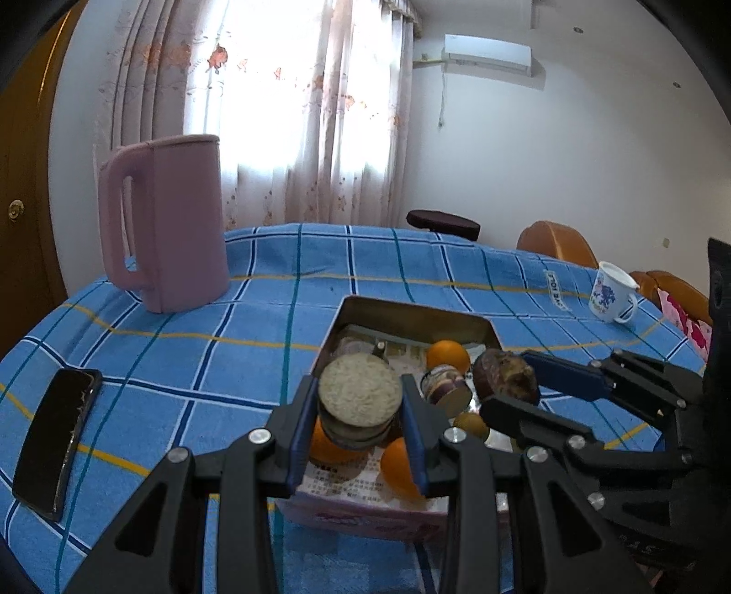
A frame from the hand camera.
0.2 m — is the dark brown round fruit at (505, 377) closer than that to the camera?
Yep
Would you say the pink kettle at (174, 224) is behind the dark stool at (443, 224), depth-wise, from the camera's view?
Nope
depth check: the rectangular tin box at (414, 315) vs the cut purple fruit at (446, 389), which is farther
The rectangular tin box
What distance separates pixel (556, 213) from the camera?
1.943 m
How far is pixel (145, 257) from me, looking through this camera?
0.257 m
